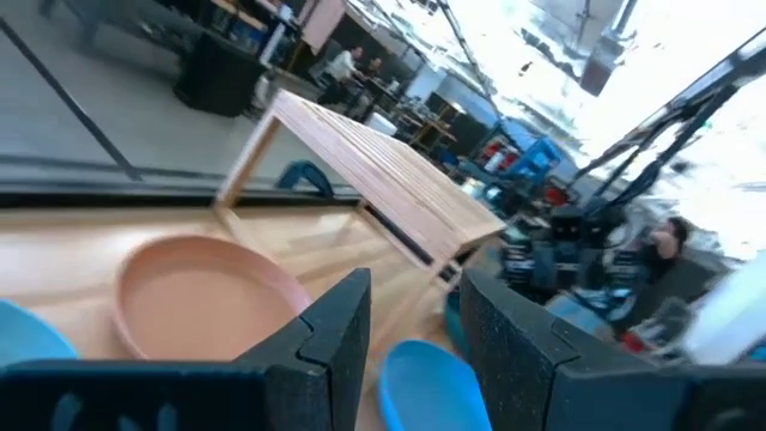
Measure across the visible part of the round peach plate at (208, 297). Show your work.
Physical size ≈ 18.0 cm
Edges: (117, 298), (309, 298)
Apparent size = 309 - 117 = 192 px
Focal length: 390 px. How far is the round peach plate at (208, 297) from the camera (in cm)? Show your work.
Distance from the camera = focal length * physical size / apparent size = 390 * 18.0 / 192 = 36.6 cm
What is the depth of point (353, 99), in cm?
489.9
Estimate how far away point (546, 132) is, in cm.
438.0
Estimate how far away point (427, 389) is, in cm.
42.7
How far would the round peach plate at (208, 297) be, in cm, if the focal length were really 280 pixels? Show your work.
Distance from the camera = focal length * physical size / apparent size = 280 * 18.0 / 192 = 26.2 cm
